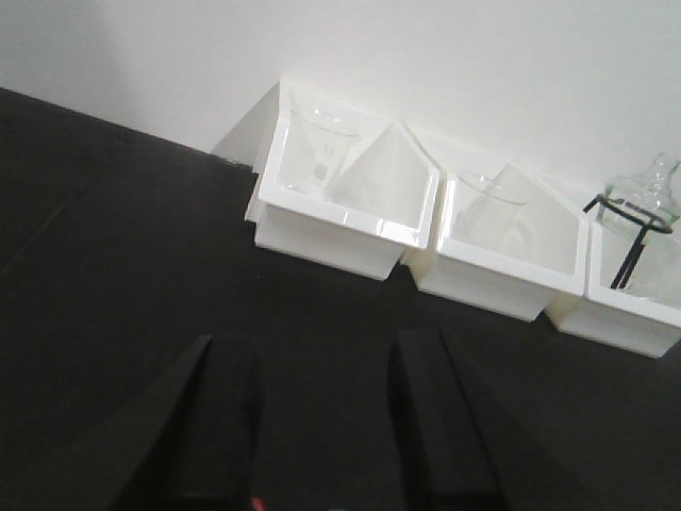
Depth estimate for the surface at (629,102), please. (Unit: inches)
25.6in or so.
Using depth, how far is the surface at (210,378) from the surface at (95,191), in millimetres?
I get 394mm.
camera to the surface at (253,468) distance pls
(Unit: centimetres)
About 26.1cm.
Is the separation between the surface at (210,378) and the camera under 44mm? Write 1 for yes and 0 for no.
0
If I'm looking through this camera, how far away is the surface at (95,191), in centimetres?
The depth is 44.2cm.
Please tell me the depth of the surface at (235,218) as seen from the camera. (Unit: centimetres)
About 48.8cm from the camera.
